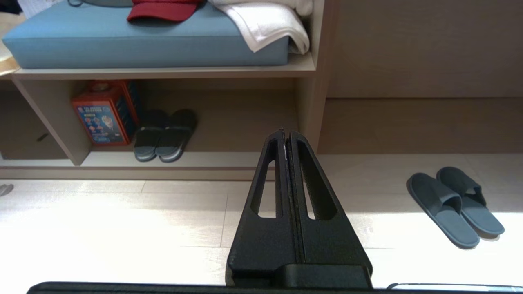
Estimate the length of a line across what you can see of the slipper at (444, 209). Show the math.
Real span ≈ 10.9 cm
Endpoints: (433, 220), (459, 196)
Span in the image = √((459 - 433)² + (220 - 196)²) = 35 px
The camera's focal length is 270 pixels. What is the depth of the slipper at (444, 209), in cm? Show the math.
Distance from the camera = focal length · real span / span in the image = 270 · 10.9 / 35 = 84.1 cm
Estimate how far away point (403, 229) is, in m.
0.813
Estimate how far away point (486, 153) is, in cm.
102.8
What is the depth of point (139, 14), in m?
0.635
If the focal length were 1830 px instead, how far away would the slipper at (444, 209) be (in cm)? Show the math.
Distance from the camera = focal length · real span / span in the image = 1830 · 10.9 / 35 = 569.9 cm
